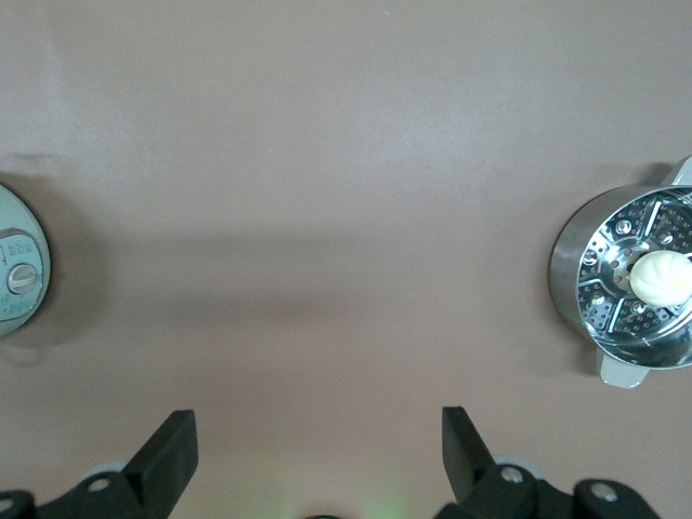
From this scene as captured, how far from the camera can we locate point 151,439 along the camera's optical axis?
0.127 m

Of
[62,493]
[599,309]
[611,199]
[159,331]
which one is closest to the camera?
[611,199]

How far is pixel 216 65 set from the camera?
1.826 feet

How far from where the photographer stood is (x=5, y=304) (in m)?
0.520

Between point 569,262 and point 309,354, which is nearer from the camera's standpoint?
point 569,262

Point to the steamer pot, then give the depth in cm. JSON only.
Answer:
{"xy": [573, 271], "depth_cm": 53.2}

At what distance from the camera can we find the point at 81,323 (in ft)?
2.090

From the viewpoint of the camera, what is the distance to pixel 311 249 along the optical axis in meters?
0.603

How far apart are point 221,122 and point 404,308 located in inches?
14.51

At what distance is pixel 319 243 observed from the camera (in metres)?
0.601

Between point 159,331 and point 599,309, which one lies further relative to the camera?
point 159,331

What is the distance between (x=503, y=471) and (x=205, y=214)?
1.843ft

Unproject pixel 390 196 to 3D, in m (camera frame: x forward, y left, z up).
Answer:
(0.585, -0.059, 0.091)

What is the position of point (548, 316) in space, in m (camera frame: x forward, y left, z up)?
(0.611, -0.293, -0.081)

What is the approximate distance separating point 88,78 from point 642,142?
2.481 ft

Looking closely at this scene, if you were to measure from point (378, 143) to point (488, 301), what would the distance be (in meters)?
0.275

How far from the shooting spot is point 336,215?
0.592 meters

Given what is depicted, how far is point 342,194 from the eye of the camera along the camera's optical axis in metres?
0.586

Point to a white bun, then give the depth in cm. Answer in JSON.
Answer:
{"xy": [663, 275], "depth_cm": 52.6}
